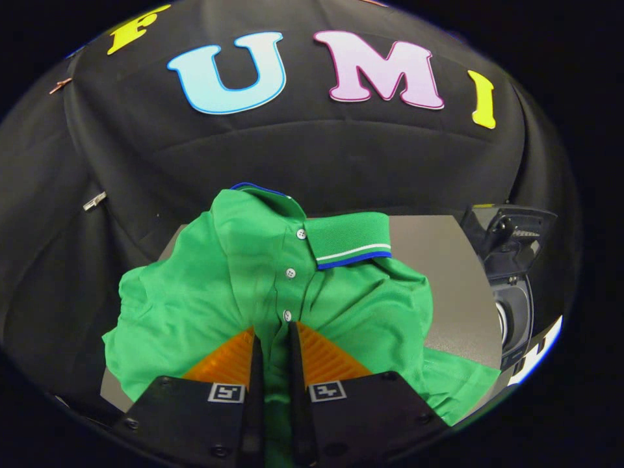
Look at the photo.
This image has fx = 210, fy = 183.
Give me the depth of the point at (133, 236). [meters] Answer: About 0.697 m.
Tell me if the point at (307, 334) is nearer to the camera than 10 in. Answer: Yes.
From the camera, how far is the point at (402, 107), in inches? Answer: About 19.4 in.
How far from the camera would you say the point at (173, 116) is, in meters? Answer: About 0.444 m.
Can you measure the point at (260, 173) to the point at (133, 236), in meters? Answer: About 0.688 m.
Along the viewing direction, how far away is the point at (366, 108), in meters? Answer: About 0.500 m.
